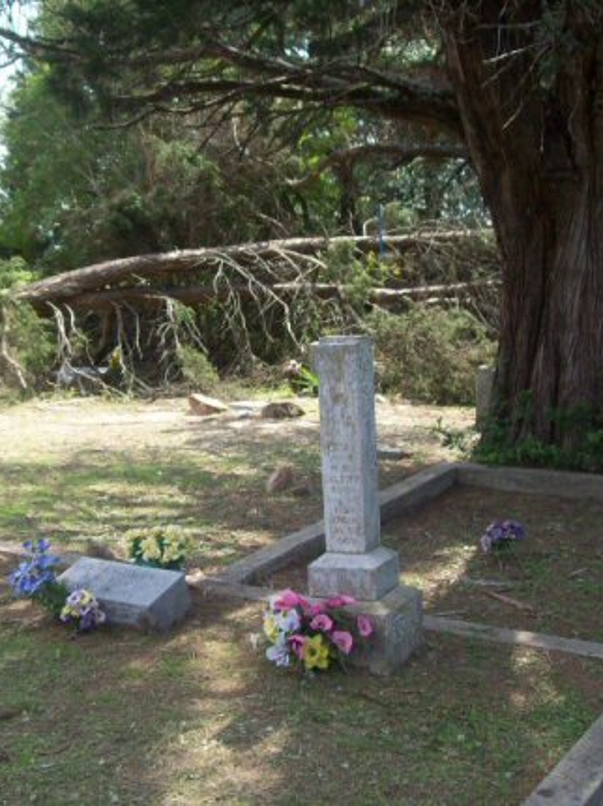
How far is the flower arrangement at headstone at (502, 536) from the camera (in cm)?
582.2
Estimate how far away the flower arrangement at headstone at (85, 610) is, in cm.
486.7
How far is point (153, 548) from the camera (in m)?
5.410
